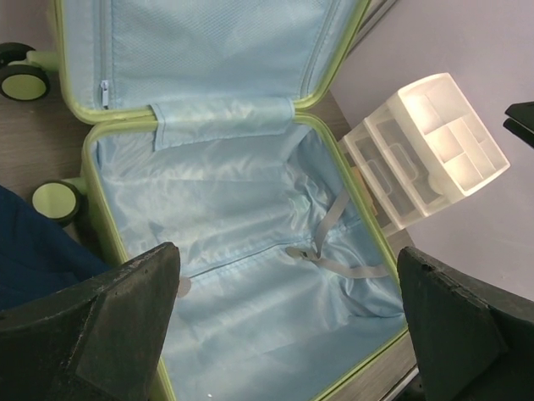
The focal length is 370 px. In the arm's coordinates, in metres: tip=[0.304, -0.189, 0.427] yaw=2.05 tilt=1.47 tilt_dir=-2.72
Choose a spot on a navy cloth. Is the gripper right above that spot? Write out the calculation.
Navy cloth: pixel (10, 258)
Spot straight below the gripper: (113, 379)
Gap right in the picture ≈ -0.130 m
Gap up in the picture ≈ 0.079 m
Picture right, in the arm's axes = (cos(yaw), sin(yaw)) = (cos(2.05), sin(2.05)) = (-0.461, 0.887)
Picture up, in the arm's axes = (-sin(yaw), cos(yaw)) = (-0.887, -0.461)
Move = gap right × picture right + gap up × picture up = -0.130 × (-0.461, 0.887) + 0.079 × (-0.887, -0.461) = (-0.010, -0.152) m
Goal = tip + move = (0.304, -0.189) + (-0.010, -0.152) = (0.294, -0.341) m
Length of the move = √((-0.010)² + (-0.152)²) = 0.152 m
Lined up (within 0.02 m)? 0.152 ≥ 0.02, so no
